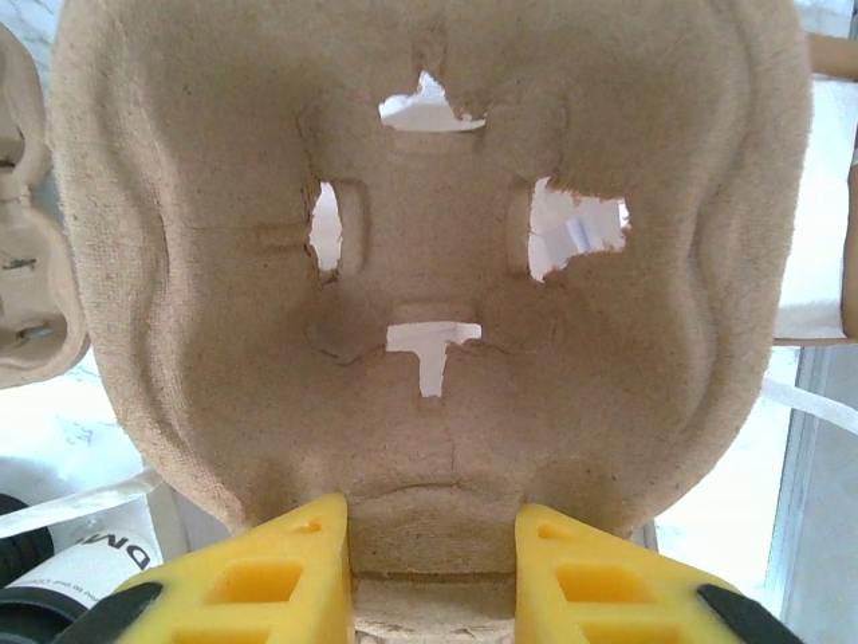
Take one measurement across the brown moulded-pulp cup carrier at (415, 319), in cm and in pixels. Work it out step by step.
True size ≈ 10.3 cm
Edge pixels: (87, 319), (774, 319)
Apparent size = 774 - 87 = 687 px
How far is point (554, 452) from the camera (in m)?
0.093
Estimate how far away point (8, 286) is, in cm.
33.6
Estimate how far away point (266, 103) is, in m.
0.094
